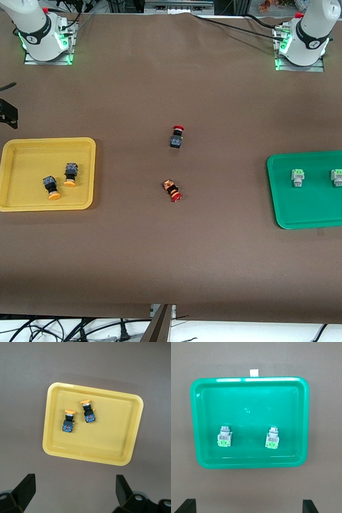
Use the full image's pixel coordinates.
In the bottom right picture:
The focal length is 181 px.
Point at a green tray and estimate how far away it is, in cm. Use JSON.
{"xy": [251, 400], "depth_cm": 53.7}
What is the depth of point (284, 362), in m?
0.515
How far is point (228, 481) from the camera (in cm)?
58.9
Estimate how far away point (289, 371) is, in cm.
52.1
